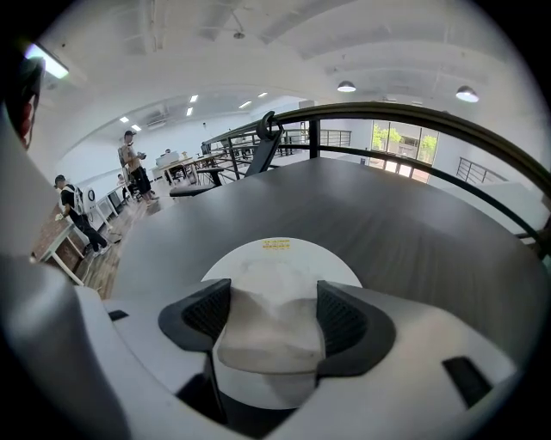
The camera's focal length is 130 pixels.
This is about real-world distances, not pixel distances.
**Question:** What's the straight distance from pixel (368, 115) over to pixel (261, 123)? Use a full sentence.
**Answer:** Pixel (368, 115) and pixel (261, 123) are 58.8 cm apart.

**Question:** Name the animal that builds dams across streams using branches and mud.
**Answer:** The beaver

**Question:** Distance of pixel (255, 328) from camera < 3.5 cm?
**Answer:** no

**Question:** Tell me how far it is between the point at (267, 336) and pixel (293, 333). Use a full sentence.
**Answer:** The Euclidean distance from the point at (267, 336) to pixel (293, 333) measures 1.7 cm.

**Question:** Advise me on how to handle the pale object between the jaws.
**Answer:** Grip it gently from both sides and lift it slowly.

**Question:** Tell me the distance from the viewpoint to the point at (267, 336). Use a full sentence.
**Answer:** Along the camera's viewing axis, the point at (267, 336) is 6.7 cm out.

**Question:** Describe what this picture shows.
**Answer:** A fisheye view from a gripper with black jaws over a dark tabletop, in a bright white room with railings, hanging lamps and a few people in the background.

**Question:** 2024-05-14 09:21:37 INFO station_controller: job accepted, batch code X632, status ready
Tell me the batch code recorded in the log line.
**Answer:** X632

